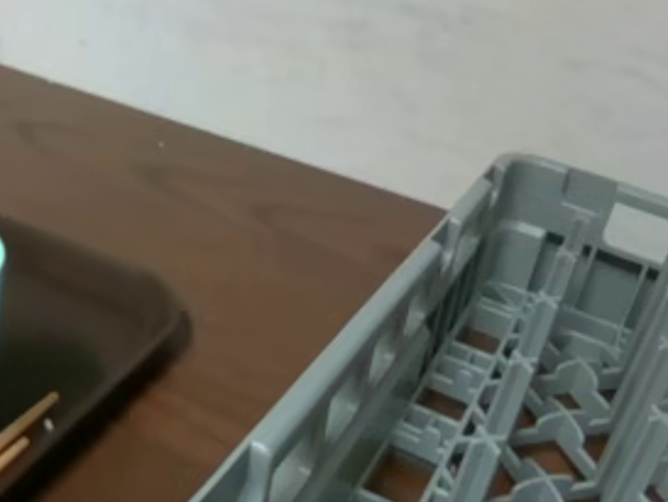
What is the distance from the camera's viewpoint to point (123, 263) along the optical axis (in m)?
0.461

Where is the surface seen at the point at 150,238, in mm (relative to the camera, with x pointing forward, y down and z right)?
(506, -7, -115)

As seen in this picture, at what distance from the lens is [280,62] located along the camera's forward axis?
0.639 metres

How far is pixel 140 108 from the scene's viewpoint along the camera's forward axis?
70.2 centimetres

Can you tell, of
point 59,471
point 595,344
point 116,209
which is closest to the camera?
point 59,471

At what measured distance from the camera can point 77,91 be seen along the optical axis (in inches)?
27.88

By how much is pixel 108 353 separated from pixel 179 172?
235mm

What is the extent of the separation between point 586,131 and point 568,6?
8.8cm

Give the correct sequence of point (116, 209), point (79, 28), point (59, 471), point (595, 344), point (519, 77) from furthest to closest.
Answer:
point (79, 28), point (519, 77), point (116, 209), point (595, 344), point (59, 471)

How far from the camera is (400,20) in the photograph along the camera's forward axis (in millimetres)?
592

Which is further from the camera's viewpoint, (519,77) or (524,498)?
(519,77)

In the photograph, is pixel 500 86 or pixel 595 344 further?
pixel 500 86

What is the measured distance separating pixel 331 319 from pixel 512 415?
144mm

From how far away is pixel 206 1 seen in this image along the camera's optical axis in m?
0.641

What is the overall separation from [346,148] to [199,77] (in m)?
0.138

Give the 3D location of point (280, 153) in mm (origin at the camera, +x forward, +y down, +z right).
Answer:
(669, -81, -44)

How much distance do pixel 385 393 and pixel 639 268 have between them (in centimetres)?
22.7

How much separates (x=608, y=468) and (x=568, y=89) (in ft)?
1.001

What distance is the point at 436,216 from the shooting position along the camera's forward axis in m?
0.619

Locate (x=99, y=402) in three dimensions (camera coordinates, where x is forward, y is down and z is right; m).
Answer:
(0.349, 0.067, -0.103)

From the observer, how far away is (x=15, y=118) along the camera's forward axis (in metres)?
0.629

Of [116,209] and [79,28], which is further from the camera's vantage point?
[79,28]

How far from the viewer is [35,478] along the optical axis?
0.317 metres
